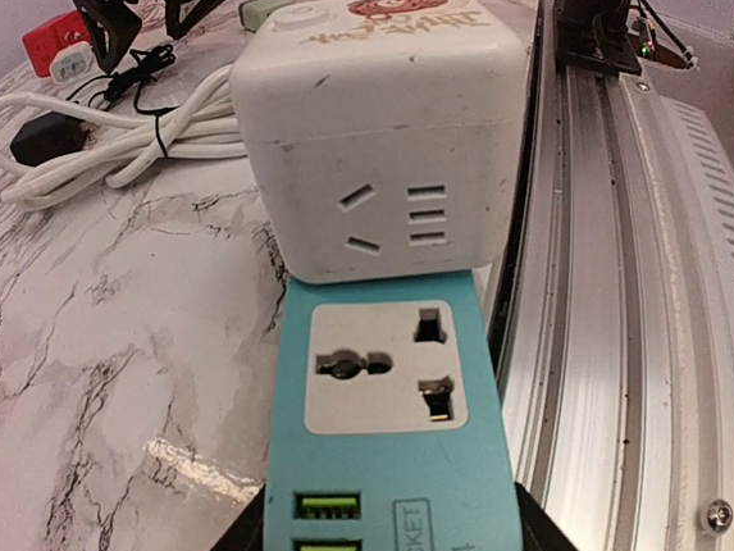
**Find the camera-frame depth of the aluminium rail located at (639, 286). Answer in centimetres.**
The distance from the camera to the aluminium rail located at (639, 286) is 14.3 centimetres.

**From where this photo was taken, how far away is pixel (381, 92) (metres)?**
The camera sees pixel (381, 92) at a depth of 0.069 metres.

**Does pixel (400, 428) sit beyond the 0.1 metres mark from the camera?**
nope

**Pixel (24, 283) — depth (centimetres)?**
The distance between the lens and pixel (24, 283) is 16.6 centimetres.

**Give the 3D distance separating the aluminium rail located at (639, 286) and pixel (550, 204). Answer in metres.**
Going straight from the aluminium rail located at (639, 286) to pixel (550, 204) covers 0.053 metres.

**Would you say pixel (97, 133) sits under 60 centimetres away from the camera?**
yep

